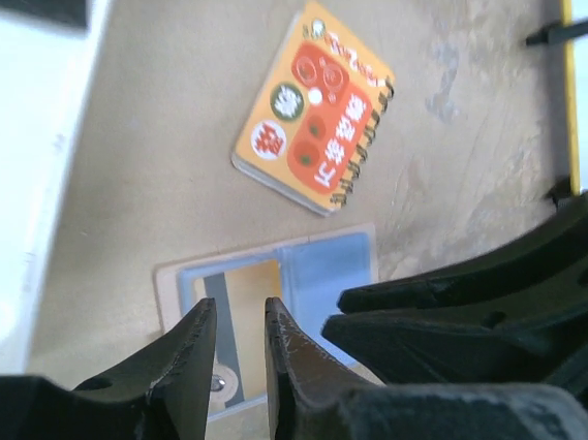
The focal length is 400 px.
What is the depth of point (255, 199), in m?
0.247
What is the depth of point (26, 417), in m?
0.032
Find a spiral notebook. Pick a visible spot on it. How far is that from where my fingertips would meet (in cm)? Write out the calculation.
Where the fingertips would meet: pixel (240, 306), depth: about 14.8 cm
Spiral notebook: pixel (306, 137), depth: about 24.5 cm
Ahead = object depth - fingertip depth = 24.5 - 14.8 = 9.7 cm
Right of the fingertips: about 3.5 cm
Down from the fingertips: about -8.6 cm
Distance = sqrt(ahead^2 + right^2 + down^2) = sqrt(9.7^2 + 3.5^2 + (-8.6)^2) = 13.4 cm
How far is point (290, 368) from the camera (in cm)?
8.4
